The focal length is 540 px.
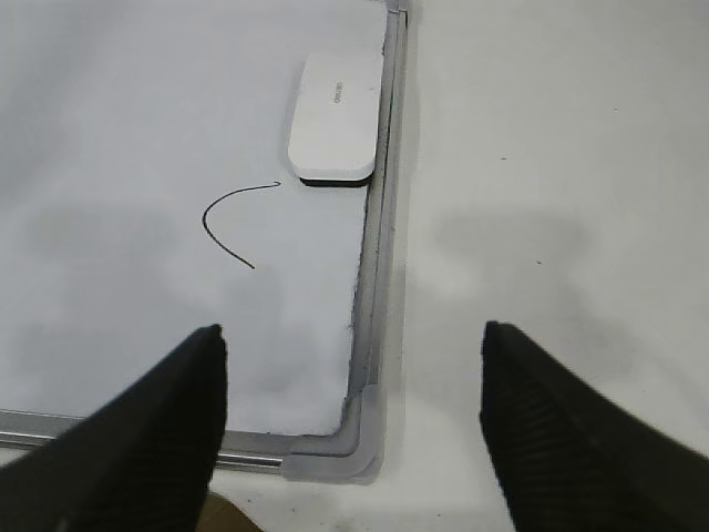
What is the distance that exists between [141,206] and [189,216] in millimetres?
38

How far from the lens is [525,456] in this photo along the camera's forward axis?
95 millimetres

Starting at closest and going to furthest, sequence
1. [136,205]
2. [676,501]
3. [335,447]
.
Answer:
[676,501] → [335,447] → [136,205]

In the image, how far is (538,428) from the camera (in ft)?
0.296

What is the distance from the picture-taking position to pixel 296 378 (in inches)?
12.12

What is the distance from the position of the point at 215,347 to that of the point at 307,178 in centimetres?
28.0

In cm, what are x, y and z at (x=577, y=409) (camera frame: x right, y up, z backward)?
(3.3, -2.5, -8.3)

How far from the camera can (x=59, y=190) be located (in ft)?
1.308

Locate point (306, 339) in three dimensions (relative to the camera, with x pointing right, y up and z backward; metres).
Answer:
(-0.030, -0.056, -0.322)

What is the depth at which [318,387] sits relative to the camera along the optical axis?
304 millimetres

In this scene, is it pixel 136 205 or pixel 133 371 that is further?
pixel 136 205

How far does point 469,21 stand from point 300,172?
0.255 meters

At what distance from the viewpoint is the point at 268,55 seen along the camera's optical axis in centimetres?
48.1

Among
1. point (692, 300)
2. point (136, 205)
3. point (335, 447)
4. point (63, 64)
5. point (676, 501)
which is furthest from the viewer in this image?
point (63, 64)

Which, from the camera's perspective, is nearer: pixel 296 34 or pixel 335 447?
pixel 335 447

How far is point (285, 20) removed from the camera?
1.678ft

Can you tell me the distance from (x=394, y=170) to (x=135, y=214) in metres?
0.188

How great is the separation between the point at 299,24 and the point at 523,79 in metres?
0.209

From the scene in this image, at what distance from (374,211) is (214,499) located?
0.201 metres

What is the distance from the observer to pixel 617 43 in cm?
48.2

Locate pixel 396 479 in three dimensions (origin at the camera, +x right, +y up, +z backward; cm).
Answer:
(2.0, -12.2, -28.6)

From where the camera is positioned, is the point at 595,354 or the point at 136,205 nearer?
the point at 595,354

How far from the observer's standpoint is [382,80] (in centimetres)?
45.2
